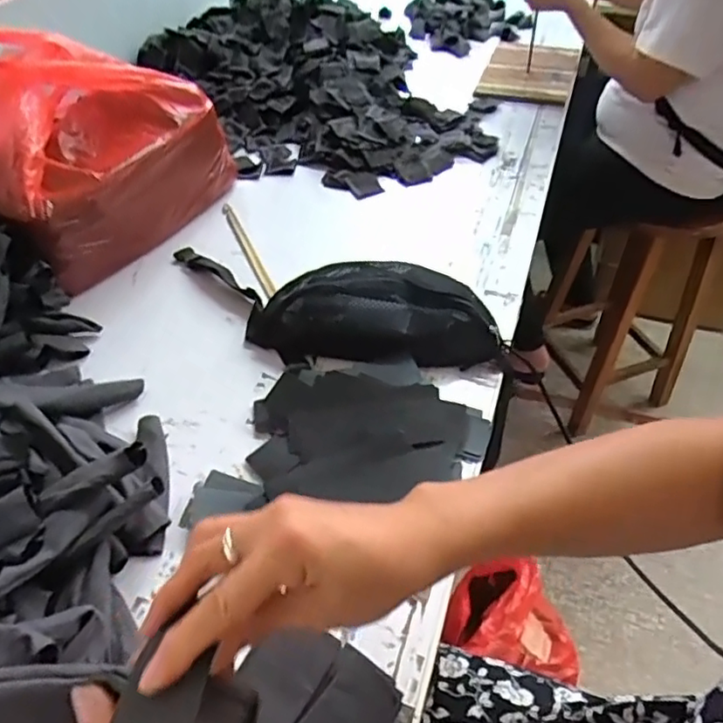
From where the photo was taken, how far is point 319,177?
101.2 cm

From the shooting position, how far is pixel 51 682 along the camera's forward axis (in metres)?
0.291

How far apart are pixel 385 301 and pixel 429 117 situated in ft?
1.838

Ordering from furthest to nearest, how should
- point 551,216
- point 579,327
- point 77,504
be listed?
point 579,327 → point 551,216 → point 77,504

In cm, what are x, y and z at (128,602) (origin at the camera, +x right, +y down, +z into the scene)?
(-20.3, 21.1, 53.2)

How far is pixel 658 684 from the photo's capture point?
3.931 feet

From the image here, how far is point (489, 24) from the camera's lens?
1392mm

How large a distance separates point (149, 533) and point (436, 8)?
1.350 metres

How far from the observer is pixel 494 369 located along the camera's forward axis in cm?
70.8

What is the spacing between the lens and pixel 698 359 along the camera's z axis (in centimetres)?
184.8

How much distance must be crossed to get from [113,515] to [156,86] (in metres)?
0.602

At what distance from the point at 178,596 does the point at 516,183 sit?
0.879m

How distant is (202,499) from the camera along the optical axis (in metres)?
0.593

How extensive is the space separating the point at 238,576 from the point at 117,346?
1.765ft

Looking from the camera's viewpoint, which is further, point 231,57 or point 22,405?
point 231,57

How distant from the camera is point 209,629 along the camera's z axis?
27.7cm

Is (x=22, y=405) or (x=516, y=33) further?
(x=516, y=33)

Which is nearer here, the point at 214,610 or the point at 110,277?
the point at 214,610

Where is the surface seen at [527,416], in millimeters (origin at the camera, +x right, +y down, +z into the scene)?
(473, 157, 1744)

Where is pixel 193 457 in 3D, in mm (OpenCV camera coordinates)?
(-176, 100, 636)

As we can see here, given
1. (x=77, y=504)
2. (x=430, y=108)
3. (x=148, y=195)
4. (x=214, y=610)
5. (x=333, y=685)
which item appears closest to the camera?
(x=214, y=610)

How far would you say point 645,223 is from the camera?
112.7 cm

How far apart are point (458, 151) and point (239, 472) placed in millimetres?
696
